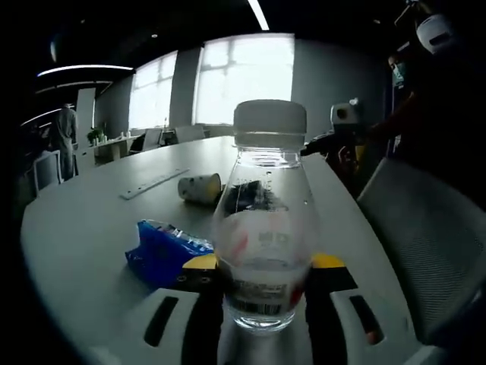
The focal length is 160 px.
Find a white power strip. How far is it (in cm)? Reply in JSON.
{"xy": [137, 190], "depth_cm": 35.2}
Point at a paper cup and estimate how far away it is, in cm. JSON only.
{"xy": [201, 189], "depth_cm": 30.1}
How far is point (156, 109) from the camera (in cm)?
275.9
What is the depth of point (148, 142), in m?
1.959
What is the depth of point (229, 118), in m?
2.532
